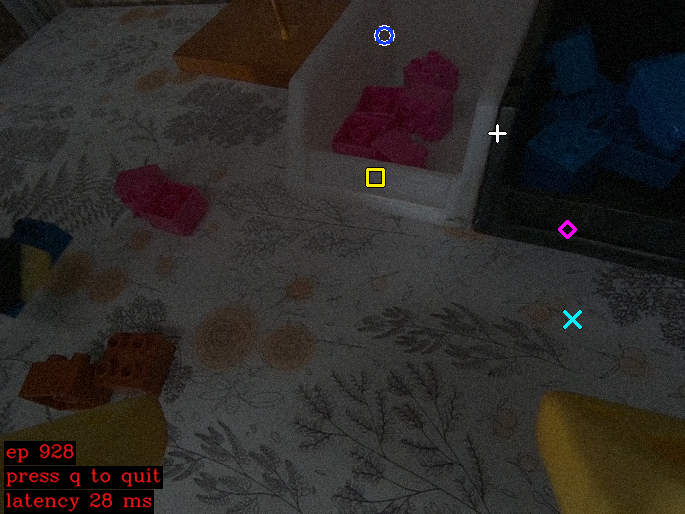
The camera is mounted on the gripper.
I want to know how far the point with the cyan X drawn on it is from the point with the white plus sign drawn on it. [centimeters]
approximately 10.5 cm
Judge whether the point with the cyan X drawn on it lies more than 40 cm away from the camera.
nope
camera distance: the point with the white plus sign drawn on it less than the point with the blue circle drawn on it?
yep
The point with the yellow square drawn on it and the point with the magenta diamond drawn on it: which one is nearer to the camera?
the point with the magenta diamond drawn on it
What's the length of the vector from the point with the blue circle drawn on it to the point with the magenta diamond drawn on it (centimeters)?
approximately 21.4 cm
